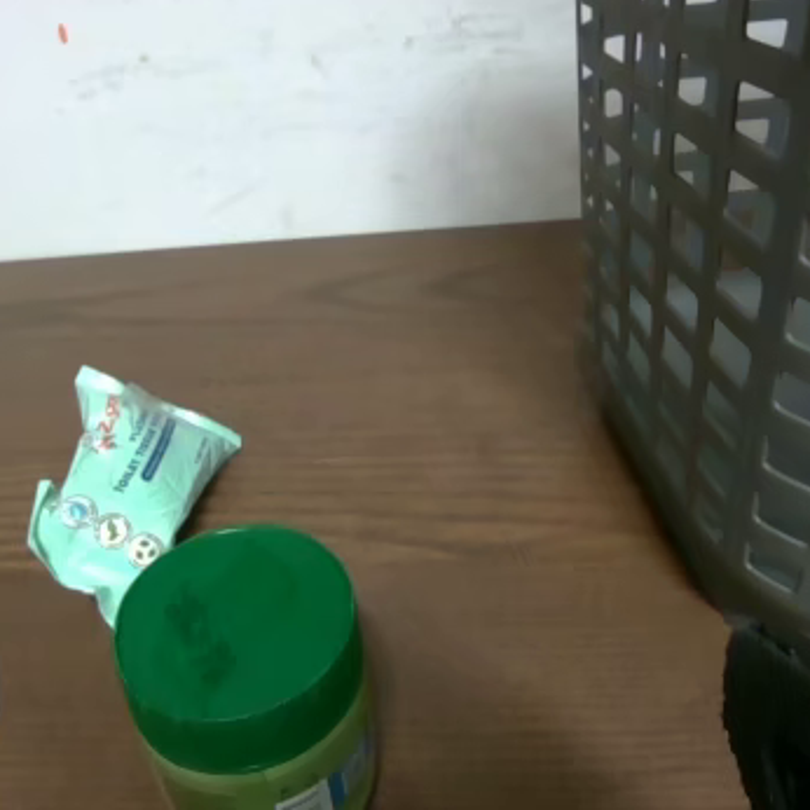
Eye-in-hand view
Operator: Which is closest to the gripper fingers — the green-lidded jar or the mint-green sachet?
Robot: the green-lidded jar
